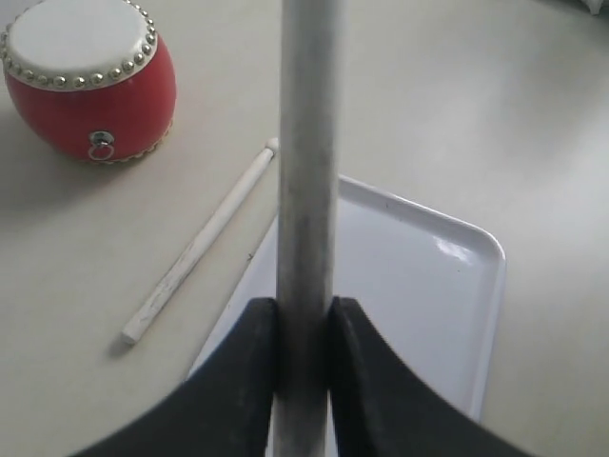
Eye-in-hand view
Which sits in front relative to the camera, the spot at <548, 167> or the spot at <19, 306>?

spot at <19, 306>

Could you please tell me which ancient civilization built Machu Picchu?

Machu Picchu was built by the Inca civilization.

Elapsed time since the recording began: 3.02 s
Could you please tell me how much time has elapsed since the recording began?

The elapsed time is 3.02 seconds.

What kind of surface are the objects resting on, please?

A plain, light greyish-beige surface

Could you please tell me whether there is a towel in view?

No, there is no towel in view.

Give the 3D distance separating the red drum at <88, 78> and the spot at <500, 139>. (in centimeters) Number only.

39.7

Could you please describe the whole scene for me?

A dark gripper holds a pale, blurry stick upright close to the camera. Behind it, a small red drum with a white top, another pale stick and a shallow white tray rest on a plain light surface.

